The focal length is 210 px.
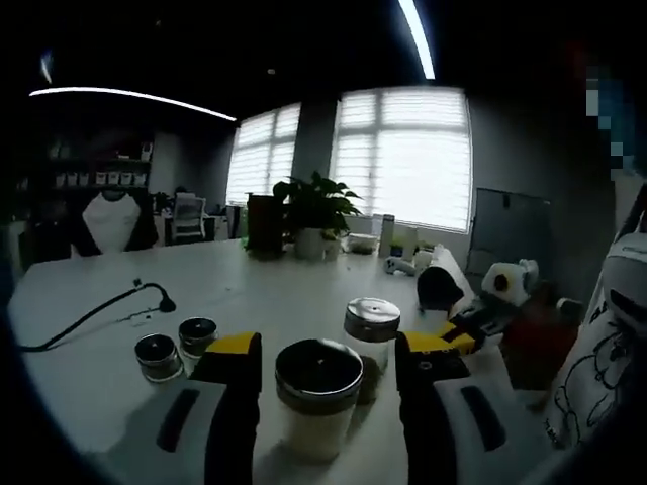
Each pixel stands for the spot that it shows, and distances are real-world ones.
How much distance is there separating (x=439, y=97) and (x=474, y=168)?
0.991 m

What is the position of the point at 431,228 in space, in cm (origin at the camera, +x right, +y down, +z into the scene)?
(110.5, -11.2, 210.8)

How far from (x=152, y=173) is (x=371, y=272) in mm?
5089

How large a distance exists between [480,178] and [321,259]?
6.558ft

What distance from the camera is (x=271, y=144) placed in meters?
3.289

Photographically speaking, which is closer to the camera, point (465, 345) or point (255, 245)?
point (465, 345)

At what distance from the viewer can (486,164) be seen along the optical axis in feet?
5.603

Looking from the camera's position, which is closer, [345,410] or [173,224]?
[345,410]

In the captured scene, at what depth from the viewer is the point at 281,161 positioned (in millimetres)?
3191

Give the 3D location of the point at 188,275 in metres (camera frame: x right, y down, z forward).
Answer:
(-0.411, 0.106, 0.515)

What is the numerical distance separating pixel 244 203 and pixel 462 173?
3.525 metres

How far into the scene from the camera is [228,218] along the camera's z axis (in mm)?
1588

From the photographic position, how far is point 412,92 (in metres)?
2.044

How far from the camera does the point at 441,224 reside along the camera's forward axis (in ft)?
6.868

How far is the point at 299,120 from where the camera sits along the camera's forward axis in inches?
113.75

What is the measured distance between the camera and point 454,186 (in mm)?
1975

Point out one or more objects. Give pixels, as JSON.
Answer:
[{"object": "white table", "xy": [91, 333]}]
